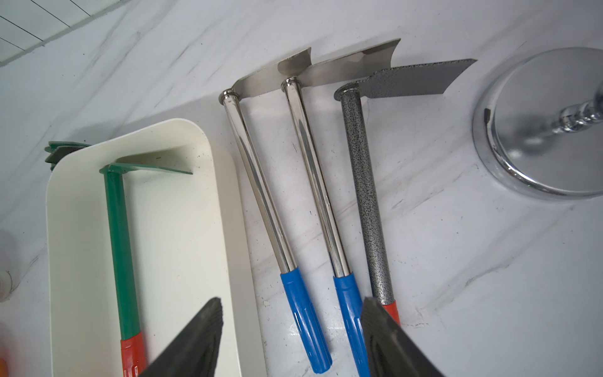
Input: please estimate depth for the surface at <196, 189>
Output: 12.5 in
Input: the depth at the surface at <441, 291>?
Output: 9.5 in
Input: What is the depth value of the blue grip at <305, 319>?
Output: 9.9 in
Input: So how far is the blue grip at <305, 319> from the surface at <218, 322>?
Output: 7.5 in
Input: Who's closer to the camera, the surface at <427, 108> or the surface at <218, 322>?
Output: The surface at <218, 322>
